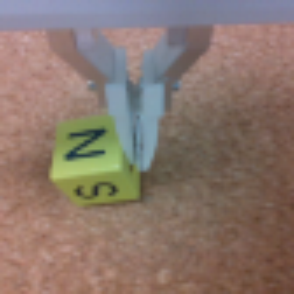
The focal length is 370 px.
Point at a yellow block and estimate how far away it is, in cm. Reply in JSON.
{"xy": [89, 166], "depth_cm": 16.6}
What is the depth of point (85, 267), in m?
0.18
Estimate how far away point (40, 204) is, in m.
0.20
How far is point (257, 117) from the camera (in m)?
0.22
